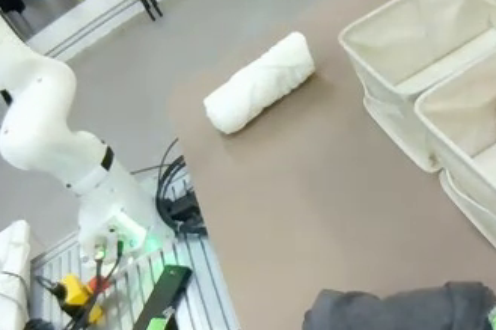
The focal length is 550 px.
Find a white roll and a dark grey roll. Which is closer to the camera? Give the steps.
White roll: pixel (284, 68), depth ≈ 94.8 cm
Dark grey roll: pixel (428, 324), depth ≈ 50.9 cm
Compare the depths: 50.9 < 94.8
Closer: dark grey roll
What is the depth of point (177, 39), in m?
3.614
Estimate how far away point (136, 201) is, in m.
1.068
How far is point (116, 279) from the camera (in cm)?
105.1
